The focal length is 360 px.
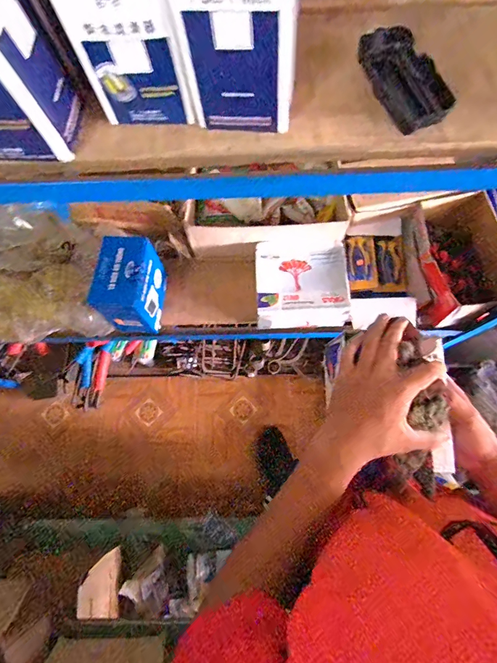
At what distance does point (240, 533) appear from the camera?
120.4cm

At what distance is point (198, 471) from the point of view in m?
1.486

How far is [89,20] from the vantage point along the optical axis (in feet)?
0.886

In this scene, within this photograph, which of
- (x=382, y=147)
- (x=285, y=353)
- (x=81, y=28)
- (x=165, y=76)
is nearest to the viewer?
(x=81, y=28)

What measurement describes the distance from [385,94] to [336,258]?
0.463 metres

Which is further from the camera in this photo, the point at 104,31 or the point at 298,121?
the point at 298,121

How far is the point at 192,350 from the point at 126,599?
2.685 feet

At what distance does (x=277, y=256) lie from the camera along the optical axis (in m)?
0.800

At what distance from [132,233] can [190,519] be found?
1043 mm

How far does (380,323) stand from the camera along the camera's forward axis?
43.6cm

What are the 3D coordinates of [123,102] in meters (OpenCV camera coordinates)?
(-0.116, -0.213, 0.334)

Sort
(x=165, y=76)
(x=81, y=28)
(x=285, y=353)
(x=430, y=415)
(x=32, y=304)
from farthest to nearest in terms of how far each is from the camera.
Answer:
(x=285, y=353), (x=32, y=304), (x=430, y=415), (x=165, y=76), (x=81, y=28)

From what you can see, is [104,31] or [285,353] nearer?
[104,31]

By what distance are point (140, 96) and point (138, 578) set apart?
1.343 metres

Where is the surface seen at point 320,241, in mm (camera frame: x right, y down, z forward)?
(162, -202, 806)

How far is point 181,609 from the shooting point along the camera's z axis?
3.487 feet

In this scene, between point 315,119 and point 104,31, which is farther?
point 315,119

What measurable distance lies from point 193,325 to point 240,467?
821 millimetres

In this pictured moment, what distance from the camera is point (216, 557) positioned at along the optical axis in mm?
1152

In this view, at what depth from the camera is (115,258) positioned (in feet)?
2.434

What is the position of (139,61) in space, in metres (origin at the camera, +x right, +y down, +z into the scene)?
(-0.090, -0.223, 0.298)

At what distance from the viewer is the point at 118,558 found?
1173mm

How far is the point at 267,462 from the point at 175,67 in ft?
4.475
